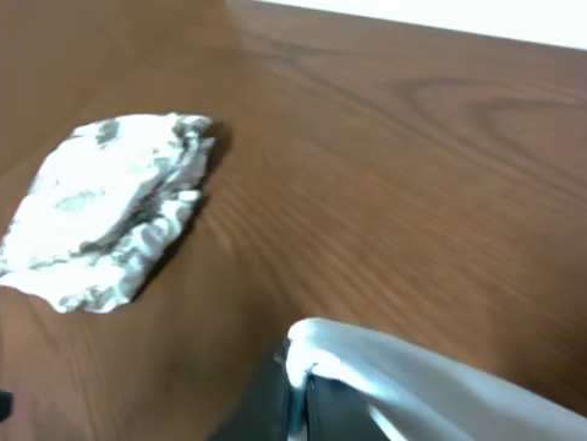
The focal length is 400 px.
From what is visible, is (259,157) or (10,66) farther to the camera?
(10,66)

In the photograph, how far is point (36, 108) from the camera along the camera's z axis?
65.1 cm

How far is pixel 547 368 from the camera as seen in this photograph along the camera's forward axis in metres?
0.229

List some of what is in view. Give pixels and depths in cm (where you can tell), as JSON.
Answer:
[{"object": "white fabric", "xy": [400, 366]}, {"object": "folded leaf-print garment", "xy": [105, 214], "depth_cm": 37.7}]

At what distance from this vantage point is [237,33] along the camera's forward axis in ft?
2.060

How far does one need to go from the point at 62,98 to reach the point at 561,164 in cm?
71.8

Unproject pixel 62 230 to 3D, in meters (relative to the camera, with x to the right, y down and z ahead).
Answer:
(-0.230, 0.010, 0.395)

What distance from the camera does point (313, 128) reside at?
0.429 metres

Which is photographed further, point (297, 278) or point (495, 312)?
point (297, 278)

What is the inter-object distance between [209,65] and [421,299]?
1.598 feet

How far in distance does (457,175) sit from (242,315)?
0.698 ft

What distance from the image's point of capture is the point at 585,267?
0.823 feet

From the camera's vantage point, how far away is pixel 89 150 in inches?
18.40

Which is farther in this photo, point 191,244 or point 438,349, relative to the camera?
point 191,244

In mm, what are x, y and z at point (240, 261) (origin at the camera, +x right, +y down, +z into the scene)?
(-49, 37, 365)

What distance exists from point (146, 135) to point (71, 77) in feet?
1.115

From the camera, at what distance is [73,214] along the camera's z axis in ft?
1.367

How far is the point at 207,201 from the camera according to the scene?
429mm
